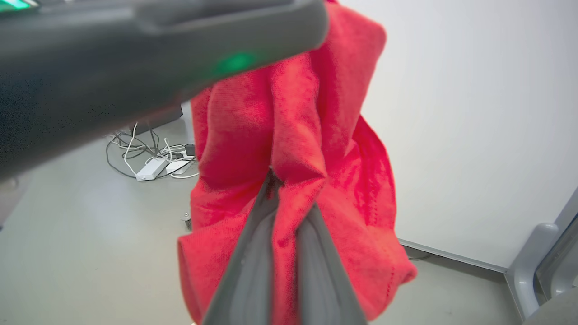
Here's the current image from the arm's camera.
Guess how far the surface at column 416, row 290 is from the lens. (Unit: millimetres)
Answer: 577
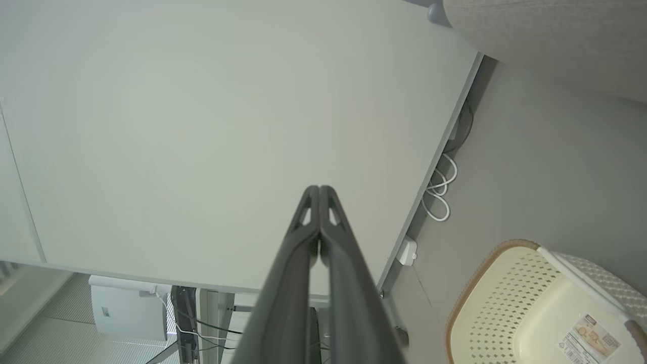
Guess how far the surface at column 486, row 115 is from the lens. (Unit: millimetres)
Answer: 649
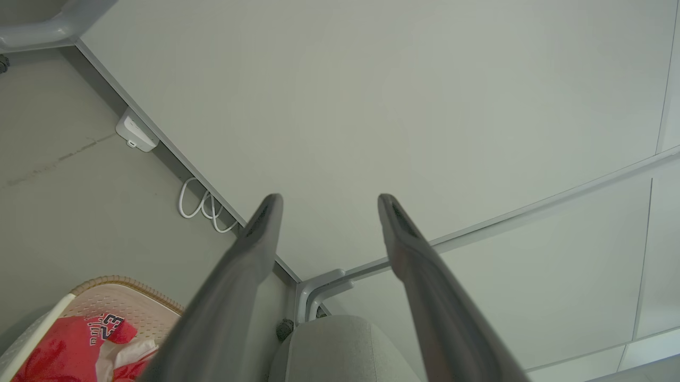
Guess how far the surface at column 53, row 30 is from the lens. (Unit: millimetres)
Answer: 470
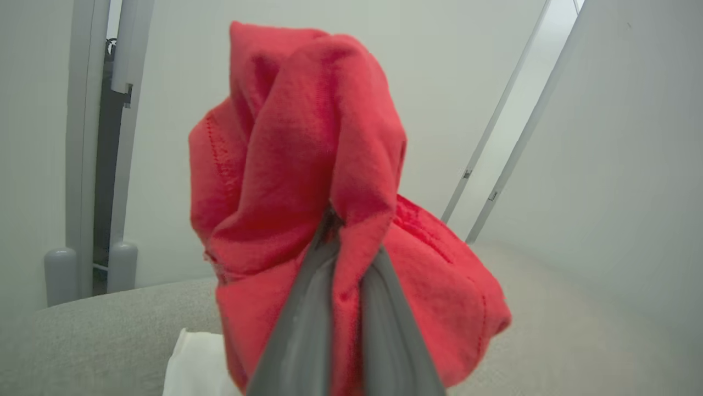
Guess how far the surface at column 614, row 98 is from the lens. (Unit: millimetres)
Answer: 696
